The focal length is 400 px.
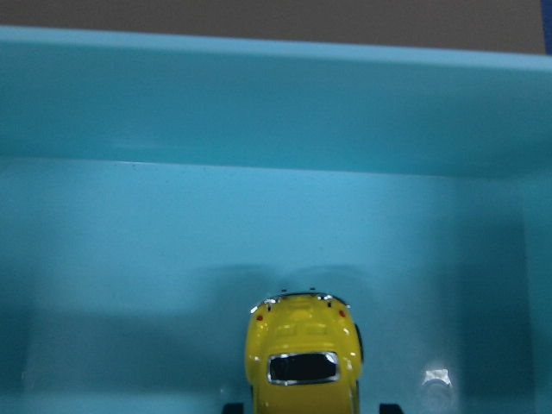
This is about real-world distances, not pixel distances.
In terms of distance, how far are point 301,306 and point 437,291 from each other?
7.5cm

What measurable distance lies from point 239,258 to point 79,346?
0.291 feet

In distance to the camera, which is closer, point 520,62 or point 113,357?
point 520,62

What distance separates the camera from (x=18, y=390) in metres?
0.19

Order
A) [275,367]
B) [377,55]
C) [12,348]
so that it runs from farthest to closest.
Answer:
[12,348] → [275,367] → [377,55]

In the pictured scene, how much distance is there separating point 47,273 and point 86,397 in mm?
63

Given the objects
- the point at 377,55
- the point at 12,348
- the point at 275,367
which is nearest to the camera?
the point at 377,55

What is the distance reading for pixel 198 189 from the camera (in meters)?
0.21

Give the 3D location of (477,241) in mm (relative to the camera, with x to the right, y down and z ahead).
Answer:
(104, 18, 206)

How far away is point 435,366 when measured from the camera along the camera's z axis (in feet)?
0.65

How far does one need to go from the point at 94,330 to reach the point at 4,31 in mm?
136

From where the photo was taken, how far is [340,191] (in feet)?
0.69

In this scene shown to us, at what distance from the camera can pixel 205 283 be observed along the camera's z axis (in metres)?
0.20

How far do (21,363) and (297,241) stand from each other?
147 millimetres

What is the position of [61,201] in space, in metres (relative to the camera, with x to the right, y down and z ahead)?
(-0.108, -0.002, 0.201)

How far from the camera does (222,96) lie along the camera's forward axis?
0.17 meters

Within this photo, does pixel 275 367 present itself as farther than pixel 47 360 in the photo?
No

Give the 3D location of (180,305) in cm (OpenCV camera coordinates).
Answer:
(-4.8, 5.0, 19.8)

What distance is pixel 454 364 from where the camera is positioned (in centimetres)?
19.8

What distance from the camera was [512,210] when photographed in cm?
20.9

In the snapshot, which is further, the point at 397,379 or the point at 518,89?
the point at 397,379

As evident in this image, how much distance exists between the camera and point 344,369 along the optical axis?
0.16m

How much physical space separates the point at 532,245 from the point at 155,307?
19.2cm
